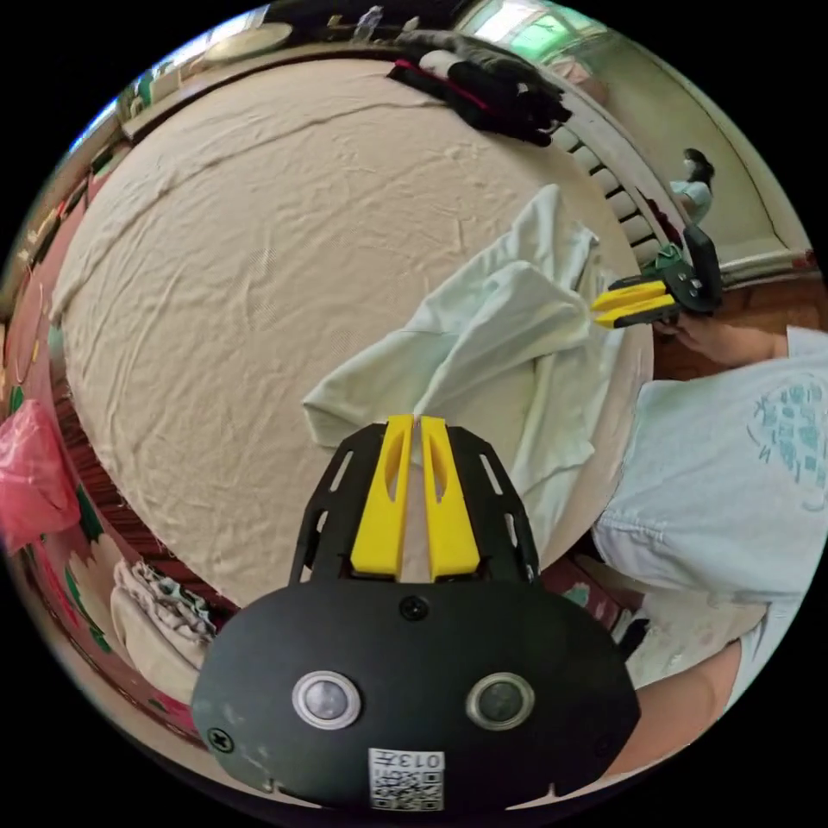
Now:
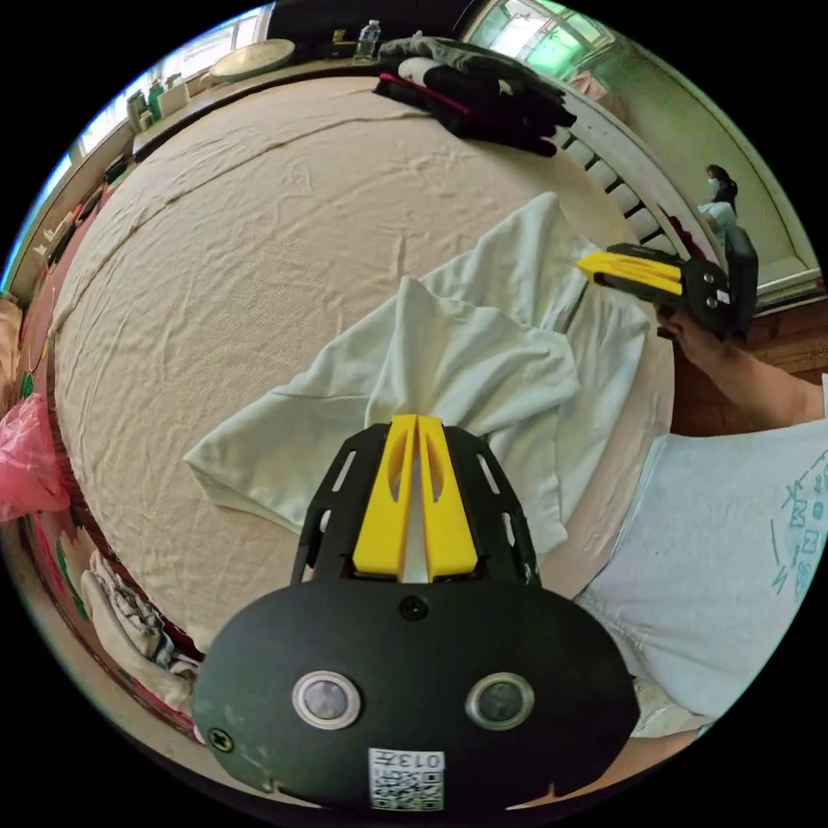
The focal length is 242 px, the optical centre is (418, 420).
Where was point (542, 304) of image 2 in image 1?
[558, 274]
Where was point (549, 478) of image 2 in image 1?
[575, 408]
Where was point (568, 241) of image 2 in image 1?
[570, 226]
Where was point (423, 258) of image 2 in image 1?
[475, 237]
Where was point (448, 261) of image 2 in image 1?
[494, 241]
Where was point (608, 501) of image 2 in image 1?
[614, 432]
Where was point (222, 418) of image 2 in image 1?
[329, 362]
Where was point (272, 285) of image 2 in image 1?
[361, 248]
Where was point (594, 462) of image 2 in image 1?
[603, 398]
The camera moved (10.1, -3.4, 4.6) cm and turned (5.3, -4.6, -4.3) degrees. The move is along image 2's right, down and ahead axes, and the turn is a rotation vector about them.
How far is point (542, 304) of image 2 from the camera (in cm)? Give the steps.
Same point in image 1: (558, 274)
Lens distortion: too large to triangulate
Estimated depth: about 23.7 cm
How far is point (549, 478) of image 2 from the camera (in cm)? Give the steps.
Same point in image 1: (575, 408)
Lens distortion: too large to triangulate
Estimated depth: about 21.7 cm
